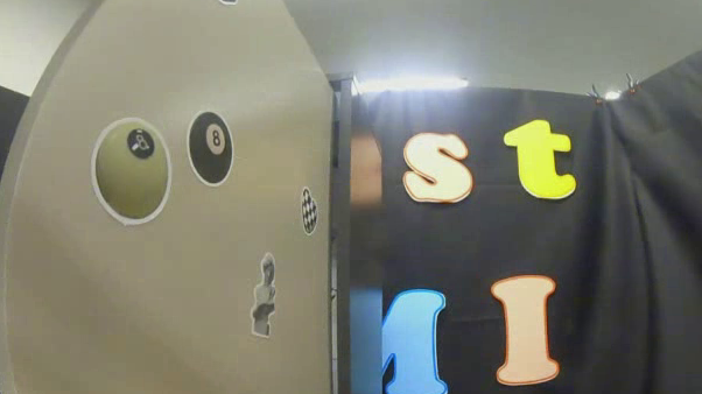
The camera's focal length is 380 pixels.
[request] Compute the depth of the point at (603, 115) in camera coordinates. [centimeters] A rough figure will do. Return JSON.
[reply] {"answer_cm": 100}
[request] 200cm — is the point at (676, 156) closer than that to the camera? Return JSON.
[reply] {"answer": true}
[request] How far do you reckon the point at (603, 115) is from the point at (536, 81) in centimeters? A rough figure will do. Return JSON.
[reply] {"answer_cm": 28}
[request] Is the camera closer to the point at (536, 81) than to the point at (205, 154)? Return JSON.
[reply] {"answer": false}
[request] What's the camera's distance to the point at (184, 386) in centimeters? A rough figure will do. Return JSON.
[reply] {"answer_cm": 15}
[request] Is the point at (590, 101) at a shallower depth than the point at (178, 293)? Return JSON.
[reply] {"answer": false}
